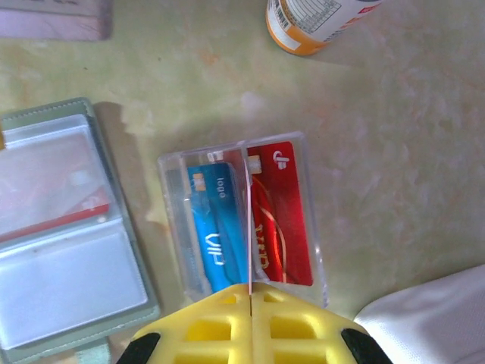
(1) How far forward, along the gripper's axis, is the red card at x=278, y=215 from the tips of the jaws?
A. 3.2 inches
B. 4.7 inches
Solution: A. 3.2 inches
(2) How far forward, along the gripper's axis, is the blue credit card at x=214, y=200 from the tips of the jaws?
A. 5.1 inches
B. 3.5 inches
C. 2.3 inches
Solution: B. 3.5 inches
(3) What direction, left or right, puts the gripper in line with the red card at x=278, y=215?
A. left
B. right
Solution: B. right
